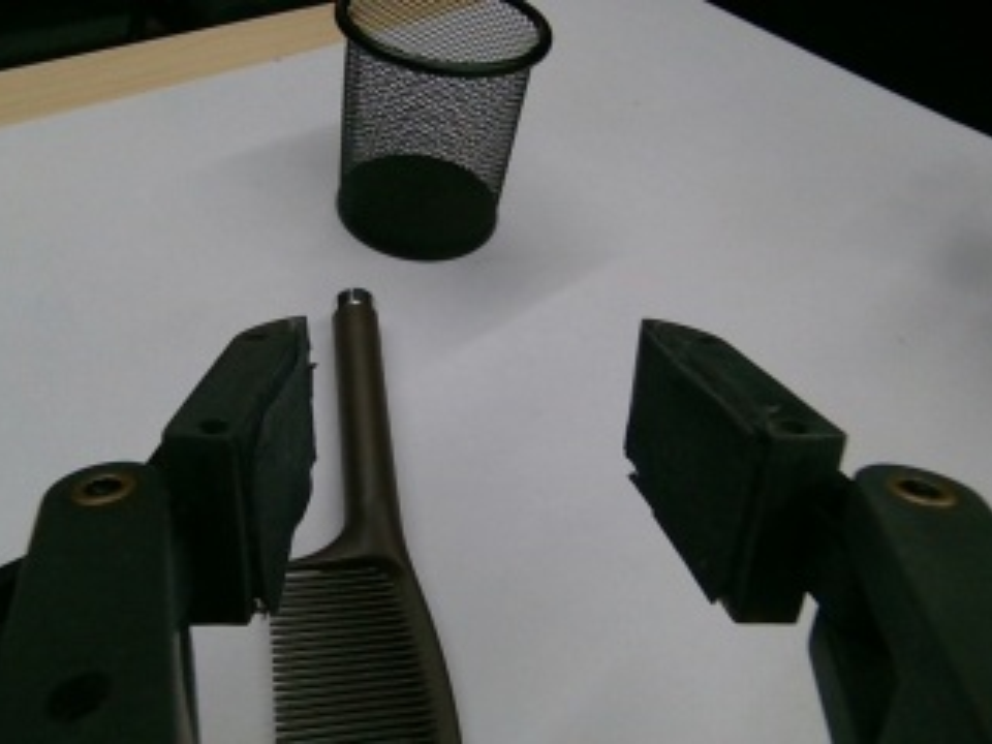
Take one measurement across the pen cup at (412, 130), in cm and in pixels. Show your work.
Actual size ≈ 7.6 cm
Endpoints: (342, 130), (516, 130)
Size in the image = 516 − 342 = 174 px
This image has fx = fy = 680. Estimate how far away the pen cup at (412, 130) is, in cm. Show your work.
Distance = focal length × actual size / size in the image = 680 × 7.6 / 174 = 29.7 cm
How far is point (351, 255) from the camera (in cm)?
32.4
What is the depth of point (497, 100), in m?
0.27
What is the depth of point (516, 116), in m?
0.29
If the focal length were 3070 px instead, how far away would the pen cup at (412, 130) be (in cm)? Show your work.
Distance = focal length × actual size / size in the image = 3070 × 7.6 / 174 = 134.1 cm
